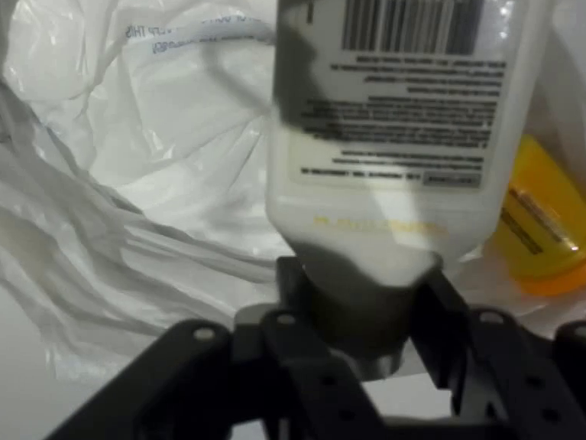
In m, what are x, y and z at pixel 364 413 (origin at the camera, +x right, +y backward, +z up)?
(0.011, -0.090, -0.031)

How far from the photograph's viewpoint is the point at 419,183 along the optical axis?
12.8 centimetres

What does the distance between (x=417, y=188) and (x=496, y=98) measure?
0.98 inches

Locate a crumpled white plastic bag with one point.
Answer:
[69, 244]

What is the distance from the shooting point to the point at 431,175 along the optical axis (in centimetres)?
12.7

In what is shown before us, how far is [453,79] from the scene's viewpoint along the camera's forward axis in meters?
0.118

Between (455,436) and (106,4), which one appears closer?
(455,436)

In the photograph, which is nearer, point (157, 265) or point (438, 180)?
point (438, 180)

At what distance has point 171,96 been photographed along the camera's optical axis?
259 millimetres

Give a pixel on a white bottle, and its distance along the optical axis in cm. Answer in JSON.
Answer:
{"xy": [374, 203], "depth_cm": 13.1}

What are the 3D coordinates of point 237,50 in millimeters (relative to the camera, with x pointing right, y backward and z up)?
(-24, -241, 74)

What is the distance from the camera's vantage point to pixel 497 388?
99mm

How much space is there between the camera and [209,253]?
291 millimetres

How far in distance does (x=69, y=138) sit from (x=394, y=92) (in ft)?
0.650

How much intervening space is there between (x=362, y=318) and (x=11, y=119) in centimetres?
19.4

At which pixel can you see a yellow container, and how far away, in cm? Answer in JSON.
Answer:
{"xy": [546, 217], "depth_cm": 23.1}

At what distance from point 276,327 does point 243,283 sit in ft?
0.564

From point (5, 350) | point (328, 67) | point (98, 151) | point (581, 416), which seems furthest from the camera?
point (5, 350)

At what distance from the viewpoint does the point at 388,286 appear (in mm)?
142

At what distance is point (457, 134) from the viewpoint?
12.3cm
